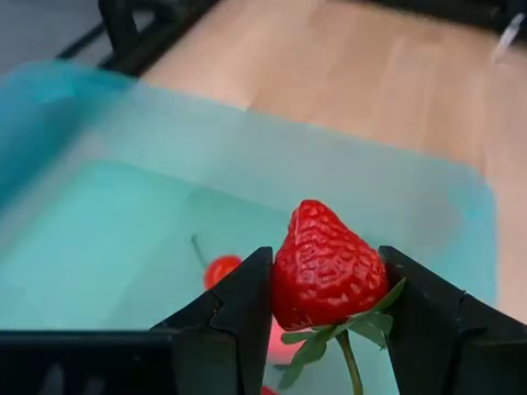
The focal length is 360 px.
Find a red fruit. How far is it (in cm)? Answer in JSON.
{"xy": [329, 279], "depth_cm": 7.9}
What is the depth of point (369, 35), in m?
0.372
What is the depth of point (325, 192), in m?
0.241
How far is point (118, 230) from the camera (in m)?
0.214
